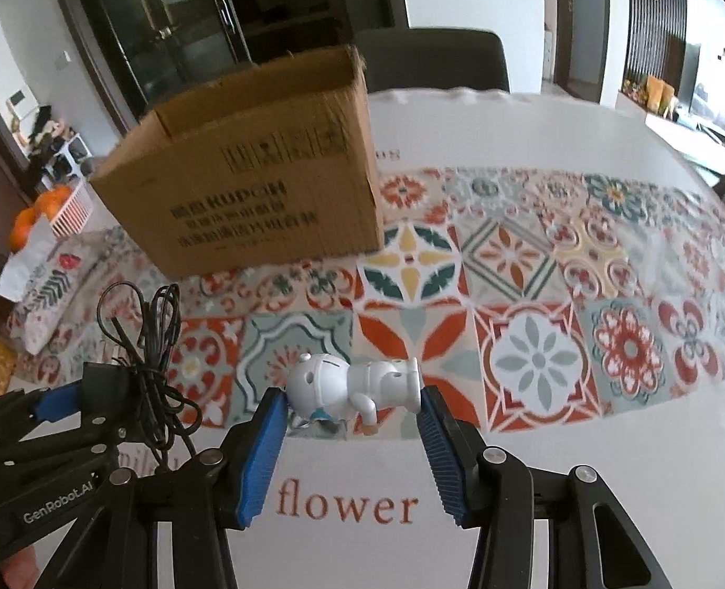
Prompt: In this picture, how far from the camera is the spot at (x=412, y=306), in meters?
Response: About 0.247m from the camera.

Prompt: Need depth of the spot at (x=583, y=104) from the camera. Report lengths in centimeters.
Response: Around 46.2cm.

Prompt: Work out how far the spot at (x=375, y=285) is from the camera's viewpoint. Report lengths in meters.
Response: Close to 0.264m.

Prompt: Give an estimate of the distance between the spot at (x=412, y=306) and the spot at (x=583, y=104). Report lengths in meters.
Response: roughly 0.622m

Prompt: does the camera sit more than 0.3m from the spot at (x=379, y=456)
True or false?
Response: False.

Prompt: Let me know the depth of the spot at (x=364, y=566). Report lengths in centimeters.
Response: It's about 14.3cm away.

